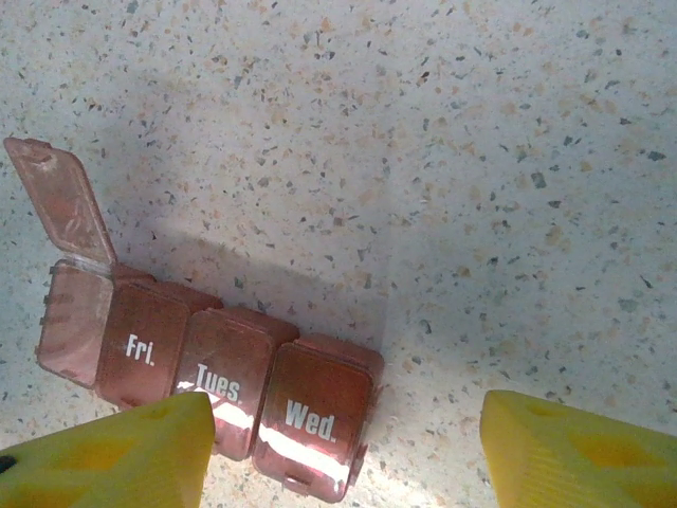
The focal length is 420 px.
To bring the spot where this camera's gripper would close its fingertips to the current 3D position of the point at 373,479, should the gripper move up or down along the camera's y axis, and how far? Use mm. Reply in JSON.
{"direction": "down", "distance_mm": 35}

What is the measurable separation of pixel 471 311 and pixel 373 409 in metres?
0.041

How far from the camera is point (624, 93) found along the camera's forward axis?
0.108 meters

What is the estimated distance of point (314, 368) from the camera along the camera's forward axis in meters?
0.110

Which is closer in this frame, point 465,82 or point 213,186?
point 465,82

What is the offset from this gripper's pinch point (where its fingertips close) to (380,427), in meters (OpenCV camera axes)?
(0.011, 0.018, 0.035)

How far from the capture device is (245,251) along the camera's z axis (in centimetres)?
14.0

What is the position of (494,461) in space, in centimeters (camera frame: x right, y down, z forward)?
(3.3, 4.3, 8.6)

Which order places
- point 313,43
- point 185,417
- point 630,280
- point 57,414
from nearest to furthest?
point 185,417 → point 630,280 → point 313,43 → point 57,414

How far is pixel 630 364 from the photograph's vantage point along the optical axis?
0.109 metres

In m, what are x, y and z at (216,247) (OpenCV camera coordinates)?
(-0.043, -0.004, 0.143)

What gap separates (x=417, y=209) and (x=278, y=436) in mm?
76

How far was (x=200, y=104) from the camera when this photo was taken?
0.144m

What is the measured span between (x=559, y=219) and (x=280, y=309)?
0.088 meters

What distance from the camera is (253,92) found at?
0.138 metres

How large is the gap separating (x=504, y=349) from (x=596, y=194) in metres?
0.049

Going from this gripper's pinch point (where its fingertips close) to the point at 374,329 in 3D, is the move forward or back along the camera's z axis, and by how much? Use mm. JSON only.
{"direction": "forward", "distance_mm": 35}

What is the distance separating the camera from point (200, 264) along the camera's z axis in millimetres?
145

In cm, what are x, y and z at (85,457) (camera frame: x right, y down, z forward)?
(-4.4, 3.4, 7.0)

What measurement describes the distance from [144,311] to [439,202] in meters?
0.094

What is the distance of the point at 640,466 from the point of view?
0.062 meters

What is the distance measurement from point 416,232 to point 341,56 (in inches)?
2.37

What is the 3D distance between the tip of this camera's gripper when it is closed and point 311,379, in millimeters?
19

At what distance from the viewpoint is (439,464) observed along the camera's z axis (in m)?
0.123

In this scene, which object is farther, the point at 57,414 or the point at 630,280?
the point at 57,414

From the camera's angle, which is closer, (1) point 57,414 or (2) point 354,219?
(2) point 354,219

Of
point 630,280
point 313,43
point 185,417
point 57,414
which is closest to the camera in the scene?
point 185,417
